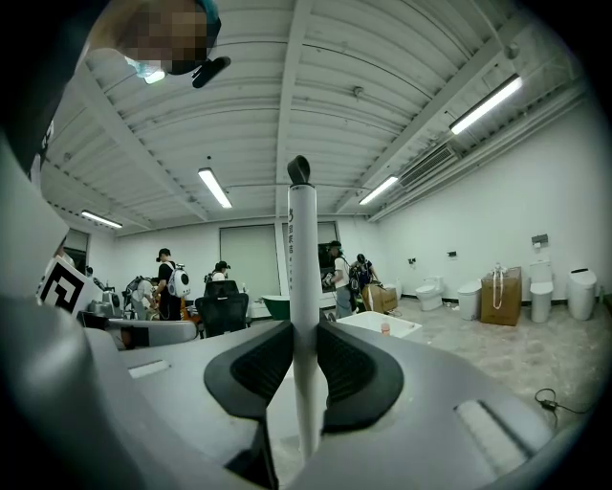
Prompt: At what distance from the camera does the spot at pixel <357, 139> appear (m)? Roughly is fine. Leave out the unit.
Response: 1.6

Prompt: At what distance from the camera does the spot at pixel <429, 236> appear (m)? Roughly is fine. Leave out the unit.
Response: 2.6

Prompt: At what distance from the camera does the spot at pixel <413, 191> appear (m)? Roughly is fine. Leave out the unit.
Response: 2.5

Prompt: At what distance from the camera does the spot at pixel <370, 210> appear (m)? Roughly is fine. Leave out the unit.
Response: 4.0

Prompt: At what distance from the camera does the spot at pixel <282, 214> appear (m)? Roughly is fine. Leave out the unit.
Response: 3.5

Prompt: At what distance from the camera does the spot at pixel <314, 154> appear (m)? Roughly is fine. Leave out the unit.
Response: 1.9

